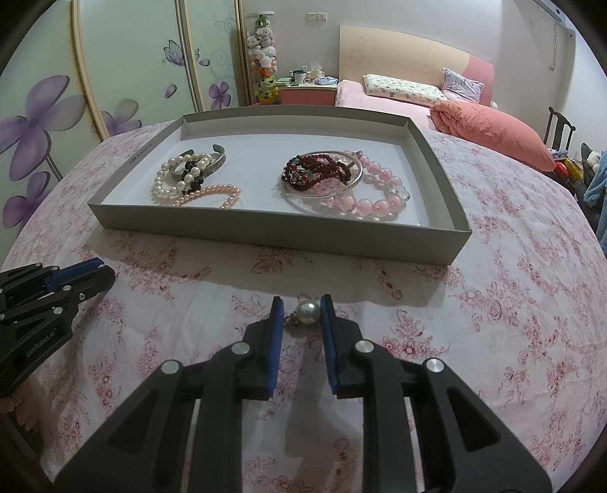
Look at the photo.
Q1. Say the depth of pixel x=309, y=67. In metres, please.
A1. 1.635

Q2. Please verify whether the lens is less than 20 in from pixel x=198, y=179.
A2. yes

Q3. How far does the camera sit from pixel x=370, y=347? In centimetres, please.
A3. 7.6

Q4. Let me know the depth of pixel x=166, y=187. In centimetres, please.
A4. 21.1

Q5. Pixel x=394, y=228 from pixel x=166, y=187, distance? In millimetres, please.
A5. 220

